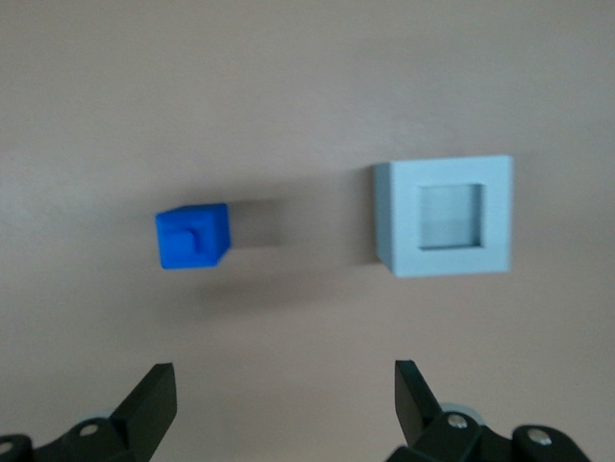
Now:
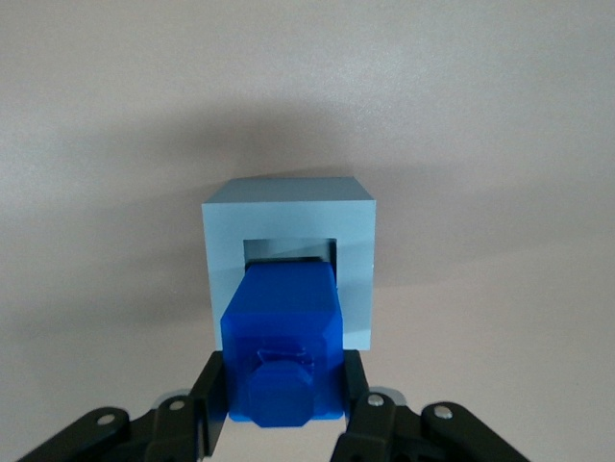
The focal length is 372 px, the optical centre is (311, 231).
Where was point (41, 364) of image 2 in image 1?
[209, 306]
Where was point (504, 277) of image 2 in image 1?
[586, 246]
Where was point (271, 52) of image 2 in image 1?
[422, 68]
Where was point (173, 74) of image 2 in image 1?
[350, 81]
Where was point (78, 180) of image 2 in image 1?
[268, 154]
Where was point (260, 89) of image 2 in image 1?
[411, 94]
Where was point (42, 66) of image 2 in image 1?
[259, 72]
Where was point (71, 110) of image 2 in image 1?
[273, 103]
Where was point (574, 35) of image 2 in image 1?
out of view
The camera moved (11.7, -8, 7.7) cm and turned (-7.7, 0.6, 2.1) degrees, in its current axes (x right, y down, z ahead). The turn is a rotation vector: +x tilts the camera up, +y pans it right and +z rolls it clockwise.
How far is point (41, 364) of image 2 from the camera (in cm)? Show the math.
Same point in image 1: (209, 306)
Lens distortion: small
Corrected for the turn = (209, 306) rotated by (7.7, -0.6, -2.1) degrees = (209, 259)
Parallax in x = 209 − 41 = 168 px
Pixels from centre = 209 − 311 = -102 px
Depth = (focal length × move right − pixels from centre × move ahead) ÷ parallax = (372 × 11.7 − (-102) × 7.7) ÷ 168 = (4352.4 − (-785.4)) ÷ 168 = 5137.8 ÷ 168 = 30.6 cm
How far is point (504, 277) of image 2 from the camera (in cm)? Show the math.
Same point in image 1: (586, 246)
Lens distortion: small
Corrected for the turn = (586, 246) rotated by (7.7, -0.6, -2.1) degrees = (581, 186)
Parallax in y = 186 − 277 = -91 px
Pixels from centre = 186 − 231 = -45 px
Depth = (focal length × move down − pixels from centre × move ahead) ÷ parallax = (372 × (-8) − (-45) × 7.7) ÷ (-91) = (-2976 − (-346.5)) ÷ (-91) = -2629.5 ÷ (-91) = 28.9 cm
